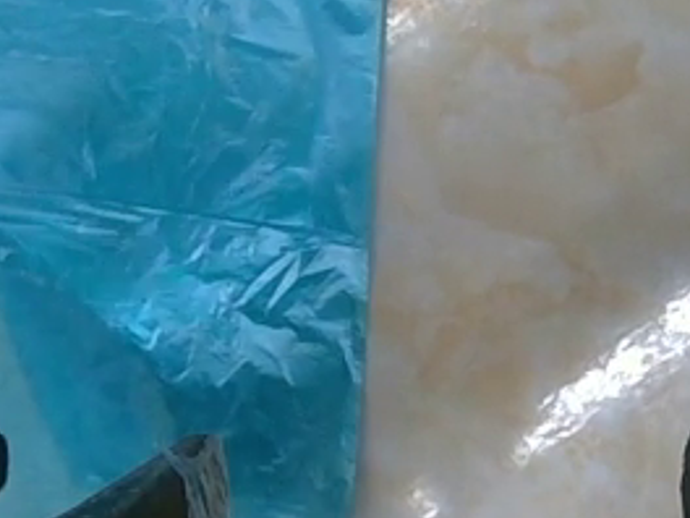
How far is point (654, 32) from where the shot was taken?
241mm

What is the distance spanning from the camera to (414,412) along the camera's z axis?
0.917ft

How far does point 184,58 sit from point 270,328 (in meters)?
0.074

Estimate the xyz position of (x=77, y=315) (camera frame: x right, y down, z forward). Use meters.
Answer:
(-0.074, 0.016, 0.300)

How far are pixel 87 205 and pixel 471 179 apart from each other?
0.106 m

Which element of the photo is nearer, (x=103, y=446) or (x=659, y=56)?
(x=659, y=56)

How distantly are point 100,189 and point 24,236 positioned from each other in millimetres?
28

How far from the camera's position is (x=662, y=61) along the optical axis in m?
0.242

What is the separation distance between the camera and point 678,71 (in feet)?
0.792

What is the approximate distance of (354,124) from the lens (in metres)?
0.266

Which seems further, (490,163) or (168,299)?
(168,299)

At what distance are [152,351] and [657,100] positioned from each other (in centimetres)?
15.4

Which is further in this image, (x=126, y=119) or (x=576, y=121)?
(x=126, y=119)

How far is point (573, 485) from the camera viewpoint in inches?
10.70

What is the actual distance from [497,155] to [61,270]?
0.127 meters

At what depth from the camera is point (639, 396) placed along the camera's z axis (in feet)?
0.858

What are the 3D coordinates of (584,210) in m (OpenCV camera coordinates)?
(0.060, -0.012, 0.255)

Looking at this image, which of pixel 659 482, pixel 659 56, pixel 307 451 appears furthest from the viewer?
pixel 307 451

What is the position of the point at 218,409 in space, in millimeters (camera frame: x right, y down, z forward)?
(-35, 43, 295)

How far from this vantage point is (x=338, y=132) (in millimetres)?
268

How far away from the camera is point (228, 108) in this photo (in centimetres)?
27.4

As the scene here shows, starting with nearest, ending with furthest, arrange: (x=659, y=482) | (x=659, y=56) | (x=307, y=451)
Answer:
(x=659, y=56) < (x=659, y=482) < (x=307, y=451)
